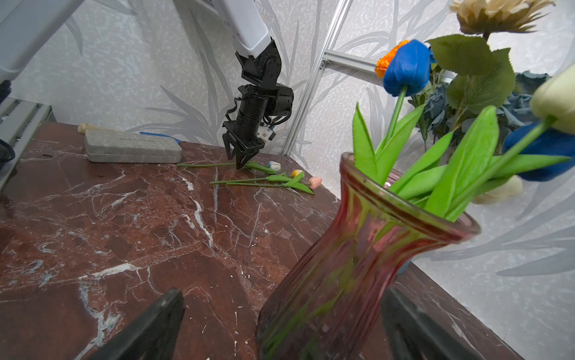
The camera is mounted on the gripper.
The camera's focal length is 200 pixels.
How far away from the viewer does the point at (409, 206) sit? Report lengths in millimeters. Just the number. 111
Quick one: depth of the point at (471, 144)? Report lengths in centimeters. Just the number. 14.1
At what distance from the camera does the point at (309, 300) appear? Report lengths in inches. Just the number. 6.8
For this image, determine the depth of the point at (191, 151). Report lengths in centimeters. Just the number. 55.5
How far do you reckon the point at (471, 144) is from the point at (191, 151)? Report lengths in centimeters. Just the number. 56.3
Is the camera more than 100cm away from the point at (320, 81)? Nope
